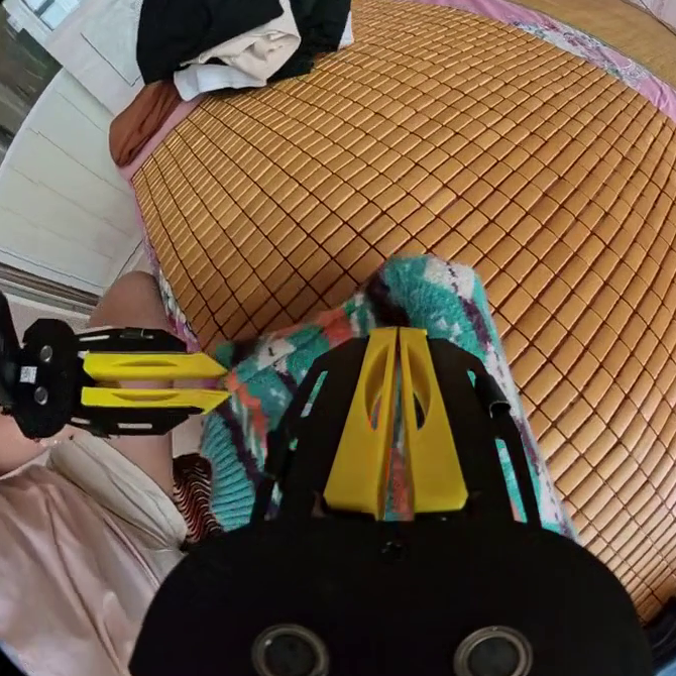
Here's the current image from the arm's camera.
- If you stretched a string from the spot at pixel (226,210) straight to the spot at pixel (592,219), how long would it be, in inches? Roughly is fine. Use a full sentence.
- The straight-line distance between the spot at pixel (226,210) and the spot at pixel (592,219) is 18 in.
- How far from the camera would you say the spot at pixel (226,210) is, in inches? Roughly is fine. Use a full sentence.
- From the viewpoint of this photo, the spot at pixel (226,210) is 14 in away.
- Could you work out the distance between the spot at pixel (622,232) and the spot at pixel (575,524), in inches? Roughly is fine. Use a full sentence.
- The segment joining the spot at pixel (622,232) and the spot at pixel (575,524) has a length of 12 in.
